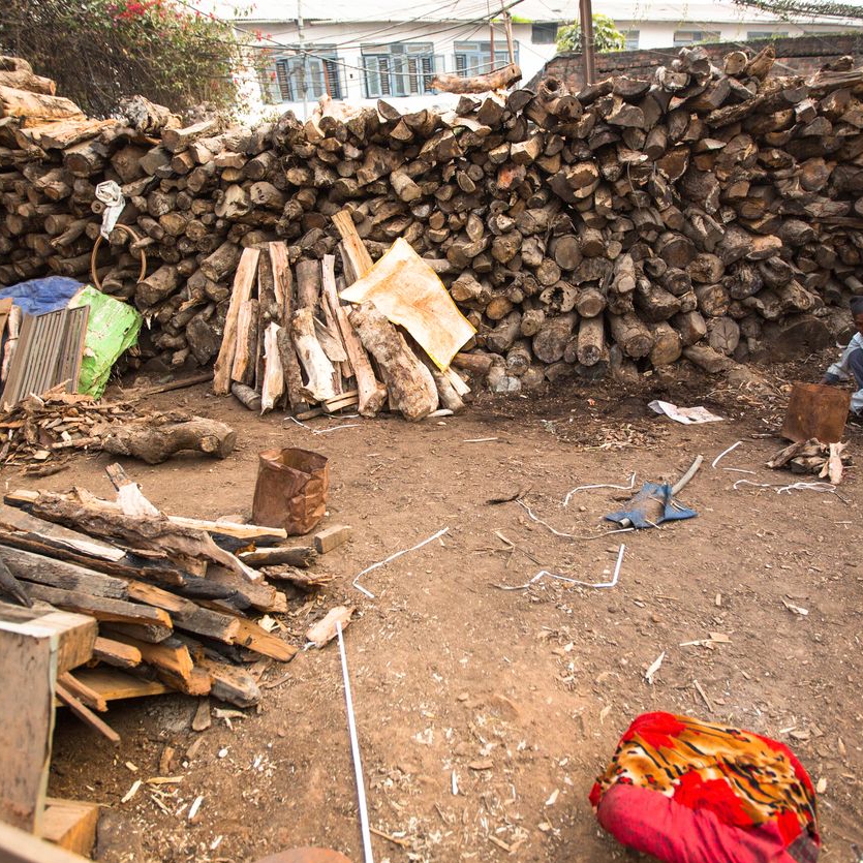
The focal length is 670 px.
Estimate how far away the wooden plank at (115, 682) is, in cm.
271.7
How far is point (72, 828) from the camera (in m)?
2.150
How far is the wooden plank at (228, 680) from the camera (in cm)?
287.9
